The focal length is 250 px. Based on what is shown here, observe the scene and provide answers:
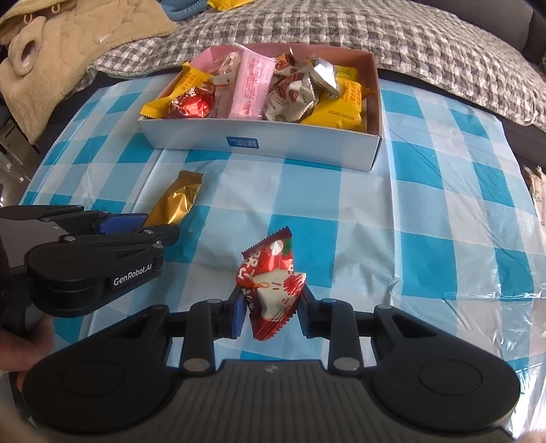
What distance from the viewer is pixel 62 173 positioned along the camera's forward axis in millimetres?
289

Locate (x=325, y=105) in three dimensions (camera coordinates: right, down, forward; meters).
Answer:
(0.050, -0.117, 0.209)

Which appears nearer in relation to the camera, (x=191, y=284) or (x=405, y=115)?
(x=191, y=284)

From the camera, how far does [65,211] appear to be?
5.86 inches

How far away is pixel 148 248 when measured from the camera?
13.6 centimetres

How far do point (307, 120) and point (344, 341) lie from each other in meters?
0.20

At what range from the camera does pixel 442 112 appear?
0.867 feet

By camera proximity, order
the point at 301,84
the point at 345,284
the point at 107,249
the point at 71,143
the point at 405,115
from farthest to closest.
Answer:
the point at 71,143 → the point at 405,115 → the point at 301,84 → the point at 345,284 → the point at 107,249

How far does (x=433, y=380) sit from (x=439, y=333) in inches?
0.92

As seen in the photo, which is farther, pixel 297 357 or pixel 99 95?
pixel 99 95

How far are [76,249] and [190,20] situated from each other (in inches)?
24.62

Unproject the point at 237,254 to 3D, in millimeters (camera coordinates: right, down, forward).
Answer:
(-26, 17, 198)

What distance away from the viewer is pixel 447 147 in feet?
0.76

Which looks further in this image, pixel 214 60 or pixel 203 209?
pixel 214 60

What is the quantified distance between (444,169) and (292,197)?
0.558ft

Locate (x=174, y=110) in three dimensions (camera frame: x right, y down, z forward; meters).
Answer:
(-0.096, -0.120, 0.218)

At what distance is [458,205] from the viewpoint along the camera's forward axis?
19.8 centimetres

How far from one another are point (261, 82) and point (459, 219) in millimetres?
234

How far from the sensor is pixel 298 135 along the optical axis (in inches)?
8.17

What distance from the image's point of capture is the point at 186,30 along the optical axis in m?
0.36

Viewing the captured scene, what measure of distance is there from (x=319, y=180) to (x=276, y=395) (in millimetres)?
199

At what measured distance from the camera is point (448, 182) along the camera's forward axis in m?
0.21

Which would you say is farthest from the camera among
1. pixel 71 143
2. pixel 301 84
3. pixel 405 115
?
pixel 71 143
